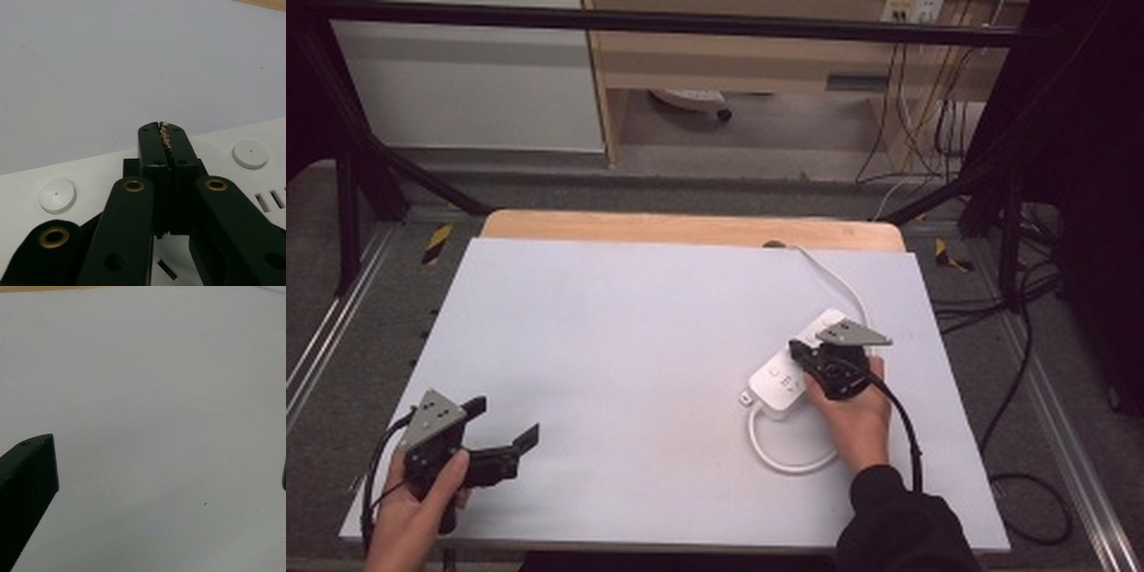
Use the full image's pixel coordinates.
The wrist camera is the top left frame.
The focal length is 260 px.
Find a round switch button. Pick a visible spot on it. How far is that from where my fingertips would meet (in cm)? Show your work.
Where the fingertips would meet: at (156, 158), depth ≈ 11.2 cm
Round switch button: at (249, 153), depth ≈ 11.3 cm
Ahead = object depth − fingertip depth = 11.3 − 11.2 = 0.1 cm
Right of the fingertips ≈ 4.1 cm
Down from the fingertips ≈ -0.2 cm
Distance = √(ahead² + right² + down²) = √(0.1² + 4.1² + (-0.2)²) = 4.1 cm
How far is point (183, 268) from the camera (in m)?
0.087
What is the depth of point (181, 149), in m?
0.087
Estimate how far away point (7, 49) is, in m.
0.252
